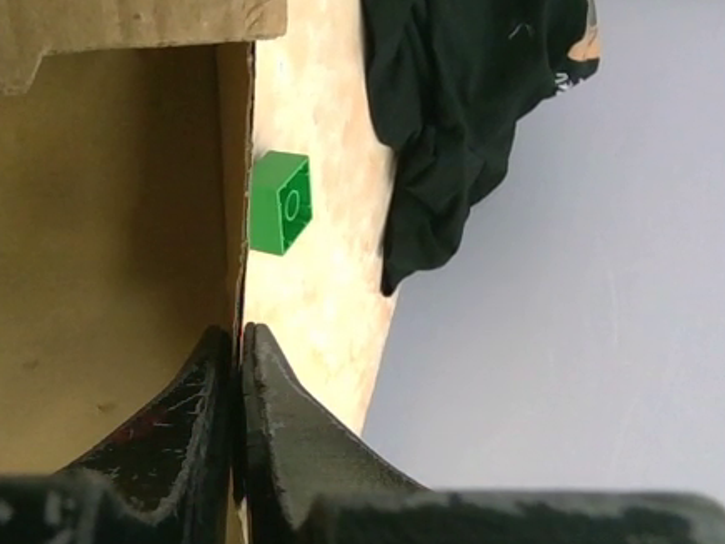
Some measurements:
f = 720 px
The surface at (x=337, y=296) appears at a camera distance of 45.2 centimeters.
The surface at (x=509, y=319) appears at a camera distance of 64.9 centimeters.
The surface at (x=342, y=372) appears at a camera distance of 49.4 centimeters.
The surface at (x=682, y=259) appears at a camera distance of 63.0 centimeters.
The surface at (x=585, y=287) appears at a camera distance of 64.1 centimeters.
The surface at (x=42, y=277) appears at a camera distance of 15.6 centimeters.
